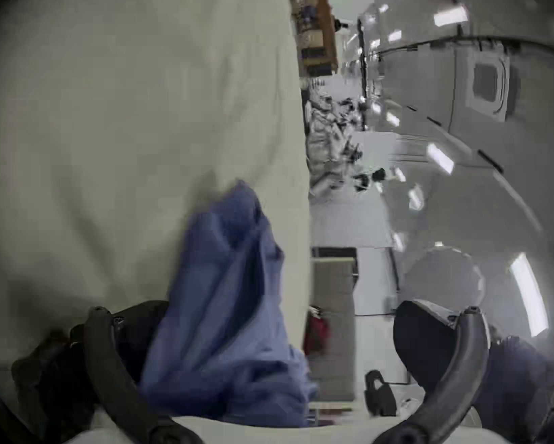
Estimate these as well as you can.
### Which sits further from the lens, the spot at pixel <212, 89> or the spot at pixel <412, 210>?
The spot at pixel <412, 210>.

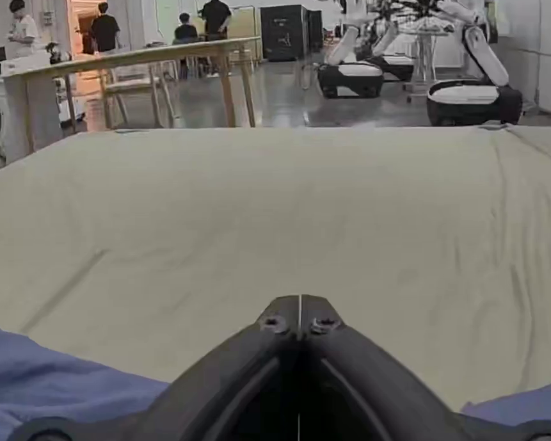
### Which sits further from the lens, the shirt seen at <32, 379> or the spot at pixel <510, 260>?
The spot at pixel <510, 260>.

